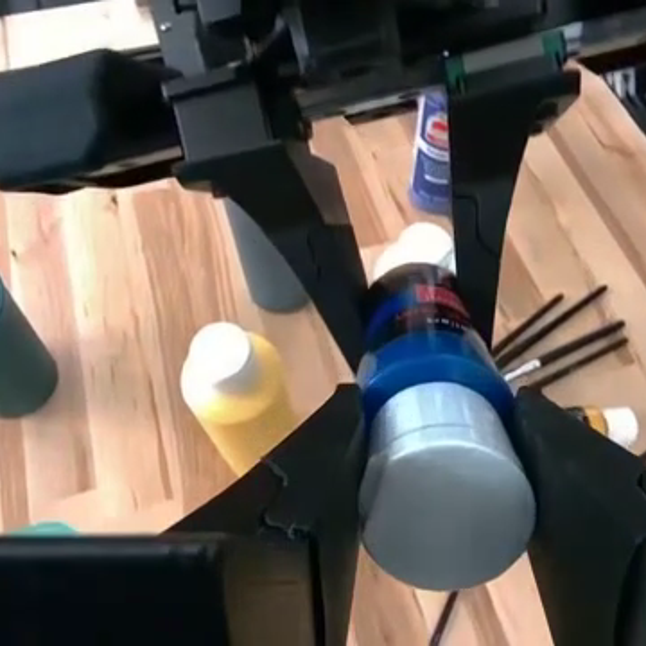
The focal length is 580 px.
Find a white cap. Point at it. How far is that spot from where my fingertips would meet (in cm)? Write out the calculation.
Where the fingertips would meet: at (441, 429), depth ≈ 11.0 cm
White cap: at (223, 370), depth ≈ 26.2 cm
Forward = object depth − fingertip depth = 26.2 − 11.0 = 15.2 cm
Right of the fingertips ≈ -8.4 cm
Down from the fingertips ≈ 0.0 cm
Straight-line distance = √(forward² + right² + down²) = √(15.2² + (-8.4)² + 0.0²) = 17.4 cm
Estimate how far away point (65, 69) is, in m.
0.13
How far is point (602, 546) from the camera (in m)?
0.07
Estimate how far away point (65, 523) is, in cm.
36.7
